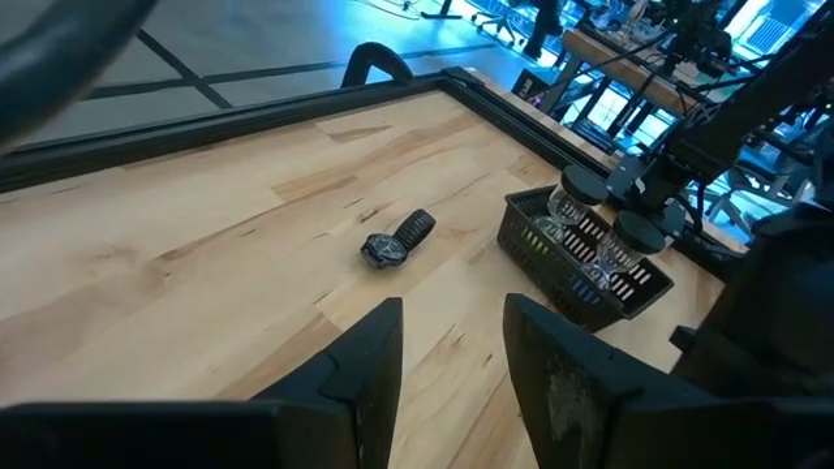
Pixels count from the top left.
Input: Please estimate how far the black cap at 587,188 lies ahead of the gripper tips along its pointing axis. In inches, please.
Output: 10.8 in.
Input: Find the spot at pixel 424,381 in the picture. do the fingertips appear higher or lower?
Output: Higher.
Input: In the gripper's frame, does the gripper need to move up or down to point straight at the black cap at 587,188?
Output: Down.
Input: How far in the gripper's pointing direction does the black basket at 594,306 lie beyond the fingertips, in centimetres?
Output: 23.0 cm.
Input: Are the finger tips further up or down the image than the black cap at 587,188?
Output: Down.
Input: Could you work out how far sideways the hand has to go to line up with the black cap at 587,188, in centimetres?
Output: 13.8 cm right.
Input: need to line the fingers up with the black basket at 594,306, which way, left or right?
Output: Right.
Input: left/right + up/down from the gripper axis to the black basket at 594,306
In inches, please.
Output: 5.6 in right; 5.0 in down.
